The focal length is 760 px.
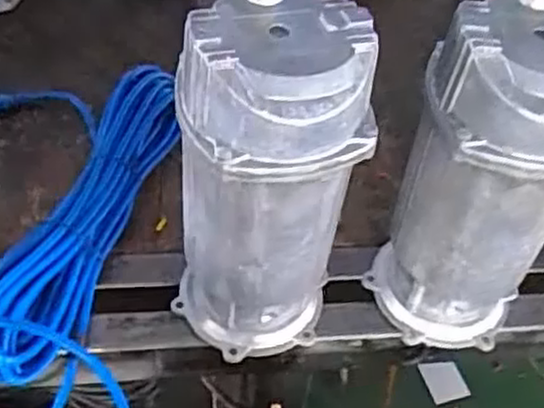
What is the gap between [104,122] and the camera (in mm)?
777

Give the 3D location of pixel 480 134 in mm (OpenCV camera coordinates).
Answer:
(140, -47, 511)

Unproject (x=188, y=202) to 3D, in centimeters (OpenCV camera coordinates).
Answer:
(-6.2, -0.1, 56.7)

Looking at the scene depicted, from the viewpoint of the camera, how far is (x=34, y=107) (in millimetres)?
833

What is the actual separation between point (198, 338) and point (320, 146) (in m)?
0.254

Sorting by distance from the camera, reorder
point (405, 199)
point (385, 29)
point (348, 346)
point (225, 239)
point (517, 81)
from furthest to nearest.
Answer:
point (385, 29) > point (348, 346) > point (405, 199) > point (225, 239) > point (517, 81)

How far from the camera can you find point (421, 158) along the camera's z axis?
1.920 feet

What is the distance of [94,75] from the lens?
2.843 feet

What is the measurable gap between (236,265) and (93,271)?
0.538 ft

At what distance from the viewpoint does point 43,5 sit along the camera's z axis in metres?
0.989

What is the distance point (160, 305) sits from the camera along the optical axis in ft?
2.253

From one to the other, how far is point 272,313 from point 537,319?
0.853 ft

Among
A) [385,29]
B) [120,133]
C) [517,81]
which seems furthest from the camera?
[385,29]

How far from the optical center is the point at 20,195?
75.6 cm

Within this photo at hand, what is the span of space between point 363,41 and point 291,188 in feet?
0.354

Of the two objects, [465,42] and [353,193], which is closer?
[465,42]

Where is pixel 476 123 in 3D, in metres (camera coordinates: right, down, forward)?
(0.138, -0.055, 0.513)

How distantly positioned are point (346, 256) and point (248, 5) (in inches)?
12.69

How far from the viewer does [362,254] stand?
2.453 ft

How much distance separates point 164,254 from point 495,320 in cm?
31.0

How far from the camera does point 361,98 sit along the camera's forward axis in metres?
0.487

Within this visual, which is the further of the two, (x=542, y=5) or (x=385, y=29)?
(x=385, y=29)

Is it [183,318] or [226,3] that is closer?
[226,3]
